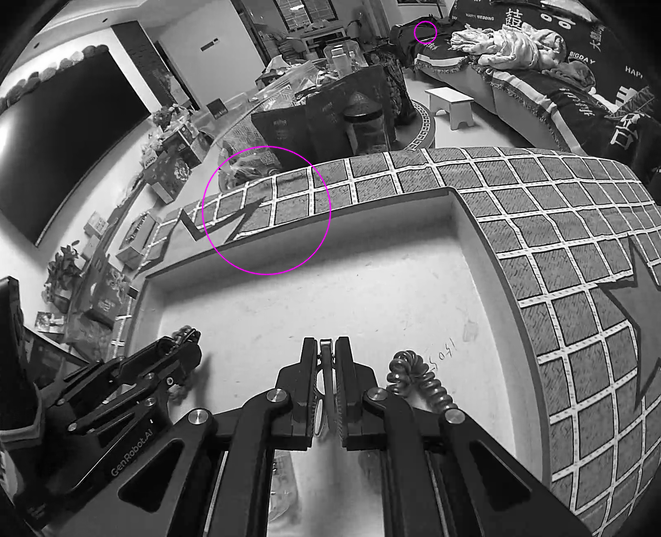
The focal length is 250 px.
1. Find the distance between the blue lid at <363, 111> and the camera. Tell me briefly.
Its depth is about 17.8 in.
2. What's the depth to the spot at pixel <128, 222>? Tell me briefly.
The spot at pixel <128, 222> sits about 56.9 in away.
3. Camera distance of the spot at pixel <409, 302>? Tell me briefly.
Roughly 6.1 in from the viewpoint.
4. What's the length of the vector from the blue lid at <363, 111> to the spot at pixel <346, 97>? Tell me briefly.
Best guess: 3.1 in.
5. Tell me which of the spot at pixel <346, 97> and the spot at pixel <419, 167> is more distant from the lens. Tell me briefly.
My answer is the spot at pixel <346, 97>.
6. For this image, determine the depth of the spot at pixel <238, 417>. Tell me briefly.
2.8 in.
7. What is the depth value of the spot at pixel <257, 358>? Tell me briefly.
The depth is 6.5 in.
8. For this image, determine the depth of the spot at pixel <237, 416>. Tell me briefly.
It's 2.8 in away.
